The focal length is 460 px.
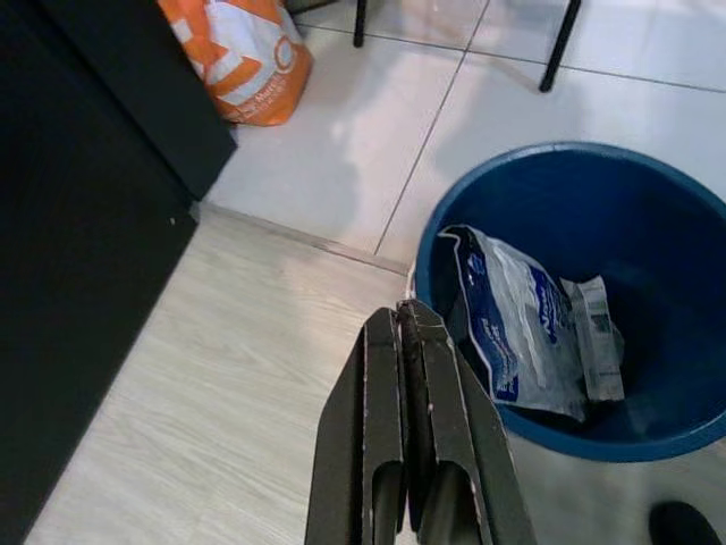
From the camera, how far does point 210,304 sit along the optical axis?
776mm

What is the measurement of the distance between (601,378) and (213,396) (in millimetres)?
552

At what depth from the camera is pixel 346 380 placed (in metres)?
0.083

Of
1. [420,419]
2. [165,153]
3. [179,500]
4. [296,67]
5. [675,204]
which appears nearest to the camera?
[420,419]

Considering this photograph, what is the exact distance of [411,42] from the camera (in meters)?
0.977

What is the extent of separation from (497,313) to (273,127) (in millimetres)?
678

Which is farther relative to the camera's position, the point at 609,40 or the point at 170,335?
the point at 609,40

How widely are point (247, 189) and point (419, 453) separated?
0.858m

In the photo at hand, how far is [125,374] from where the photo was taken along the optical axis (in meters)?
0.745

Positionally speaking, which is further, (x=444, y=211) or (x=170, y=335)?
(x=170, y=335)

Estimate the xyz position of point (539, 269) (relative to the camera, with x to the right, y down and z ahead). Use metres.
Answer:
(0.207, -0.004, 0.549)

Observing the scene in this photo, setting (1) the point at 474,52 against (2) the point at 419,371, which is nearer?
(2) the point at 419,371

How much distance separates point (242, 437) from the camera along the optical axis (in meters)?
0.675

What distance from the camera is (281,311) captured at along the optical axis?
2.473 ft

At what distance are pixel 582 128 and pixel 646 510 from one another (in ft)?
2.042

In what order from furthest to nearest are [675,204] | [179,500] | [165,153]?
[165,153] → [179,500] → [675,204]

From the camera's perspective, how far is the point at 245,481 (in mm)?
647

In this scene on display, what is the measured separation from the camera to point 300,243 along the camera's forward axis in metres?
0.807

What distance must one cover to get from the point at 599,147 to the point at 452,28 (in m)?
0.658

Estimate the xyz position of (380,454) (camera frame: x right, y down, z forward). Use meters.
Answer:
(0.002, 0.027, 0.068)

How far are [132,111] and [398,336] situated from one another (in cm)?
72.6

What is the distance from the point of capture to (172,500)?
0.652m

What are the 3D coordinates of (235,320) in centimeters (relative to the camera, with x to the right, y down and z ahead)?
(-21.8, 8.0, 75.8)
